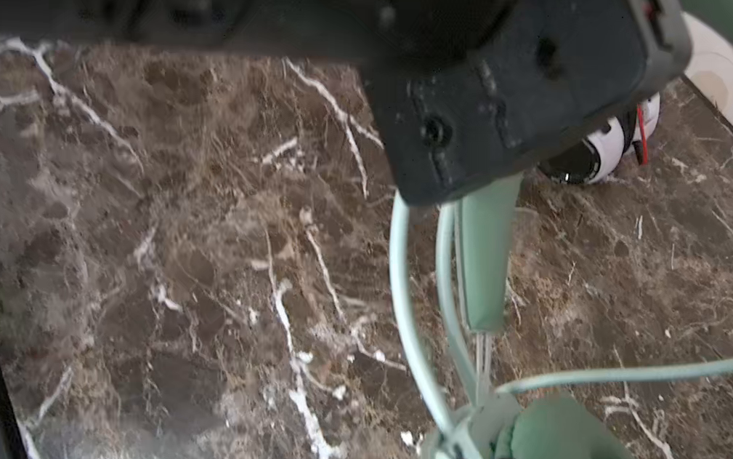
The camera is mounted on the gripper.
Pixel [682, 358] is how far from the camera? Don't use digits.
Answer: Forty centimetres.
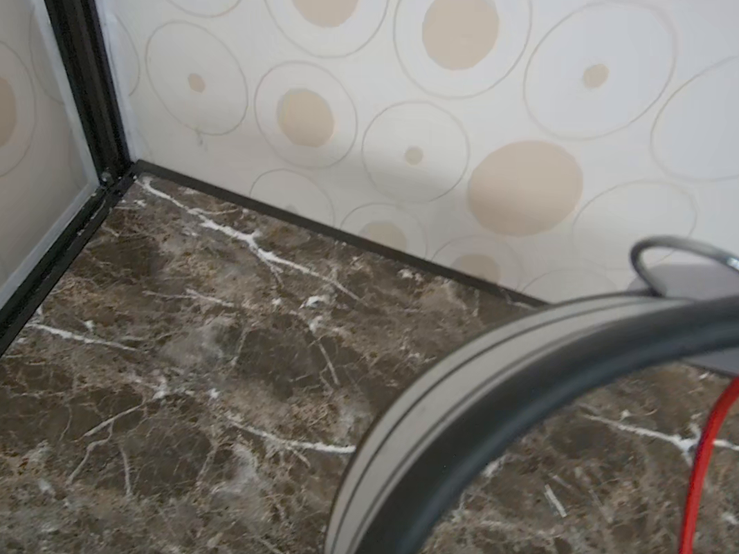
Pixel [146, 525] is how far from the camera? Don't use digits.
Answer: Thirty-one centimetres.
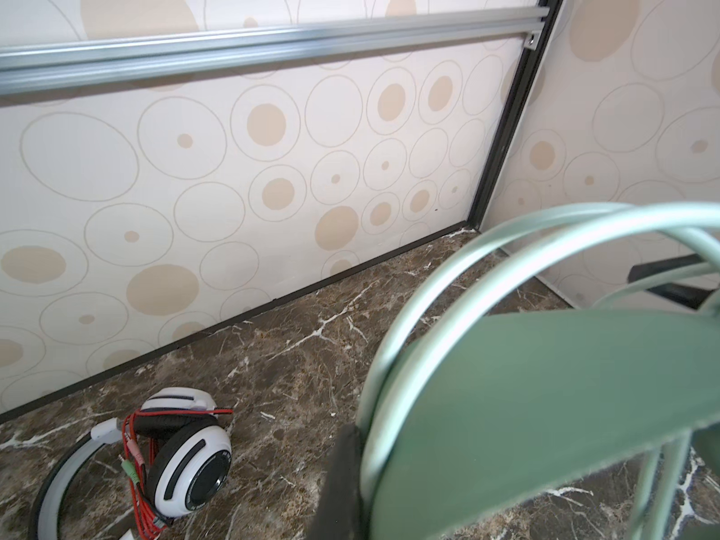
Pixel [377, 285] is how far from the camera? Don't use digits.
Answer: Sixty-seven centimetres.
